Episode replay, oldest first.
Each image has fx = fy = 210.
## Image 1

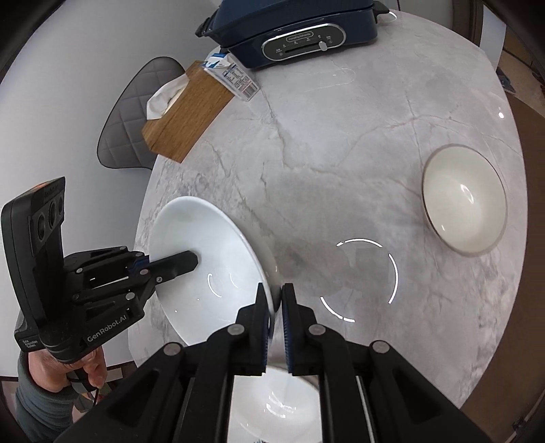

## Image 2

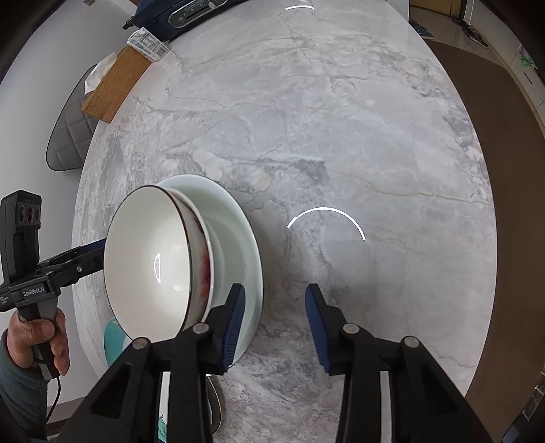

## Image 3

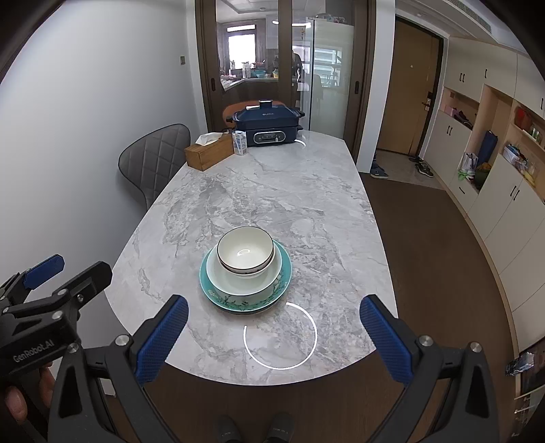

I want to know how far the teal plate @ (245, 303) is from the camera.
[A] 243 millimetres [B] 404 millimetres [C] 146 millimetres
[B]

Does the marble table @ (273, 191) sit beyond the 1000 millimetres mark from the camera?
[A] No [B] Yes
[A]

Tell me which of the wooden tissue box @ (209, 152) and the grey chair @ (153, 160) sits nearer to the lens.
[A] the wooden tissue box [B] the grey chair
[A]

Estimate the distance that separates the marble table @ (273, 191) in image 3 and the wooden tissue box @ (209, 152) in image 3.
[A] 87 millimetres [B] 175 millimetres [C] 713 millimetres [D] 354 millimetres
[D]

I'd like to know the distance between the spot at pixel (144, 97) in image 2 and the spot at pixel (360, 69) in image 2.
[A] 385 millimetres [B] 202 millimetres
[A]

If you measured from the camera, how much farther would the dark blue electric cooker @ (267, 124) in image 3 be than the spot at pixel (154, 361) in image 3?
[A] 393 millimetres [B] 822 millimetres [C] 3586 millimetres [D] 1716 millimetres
[B]

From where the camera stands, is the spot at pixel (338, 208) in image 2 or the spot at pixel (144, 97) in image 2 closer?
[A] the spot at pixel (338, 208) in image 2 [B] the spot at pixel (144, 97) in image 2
[A]

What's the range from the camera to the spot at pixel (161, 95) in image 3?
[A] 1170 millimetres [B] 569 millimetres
[A]

